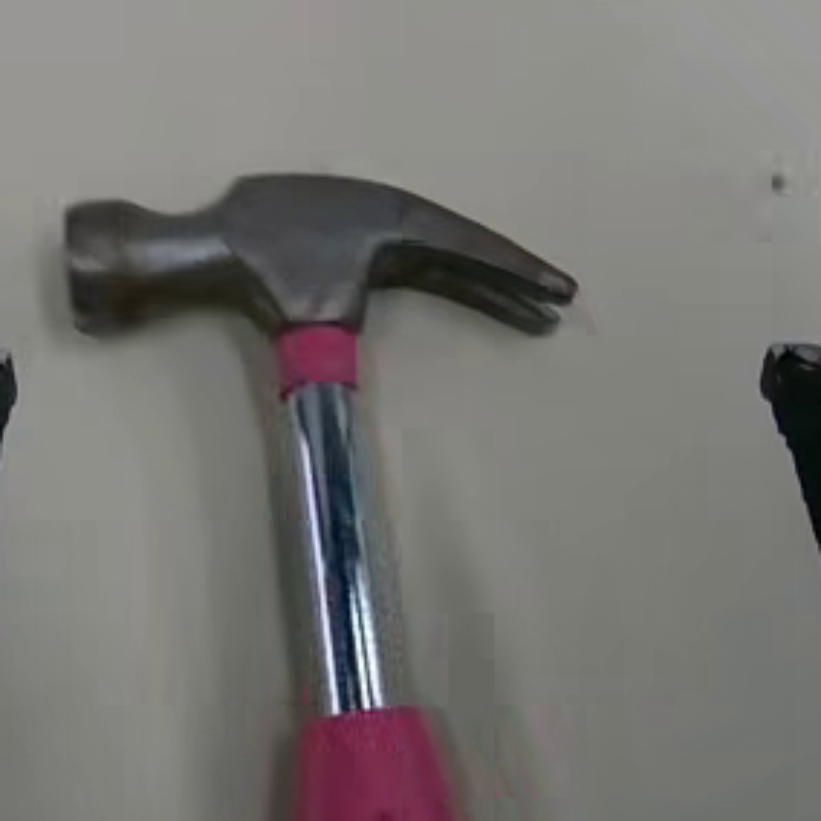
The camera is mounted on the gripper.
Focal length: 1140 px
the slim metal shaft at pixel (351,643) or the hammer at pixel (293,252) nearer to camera slim metal shaft
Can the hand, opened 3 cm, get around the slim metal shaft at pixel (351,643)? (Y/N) Y.
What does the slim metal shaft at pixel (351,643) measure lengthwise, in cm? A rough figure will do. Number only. 4
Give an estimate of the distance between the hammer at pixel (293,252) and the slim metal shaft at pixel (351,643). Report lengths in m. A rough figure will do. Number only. 0.06
